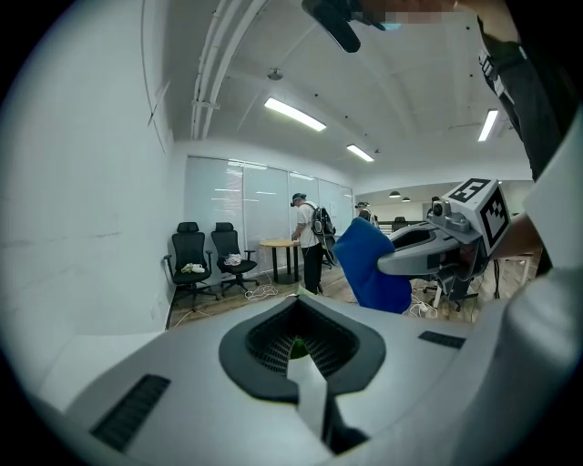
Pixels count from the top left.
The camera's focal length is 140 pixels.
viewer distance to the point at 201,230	2.1 m
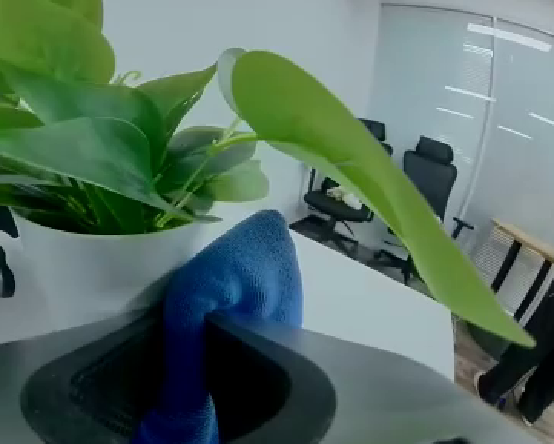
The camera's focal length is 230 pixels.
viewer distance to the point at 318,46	1.5 m
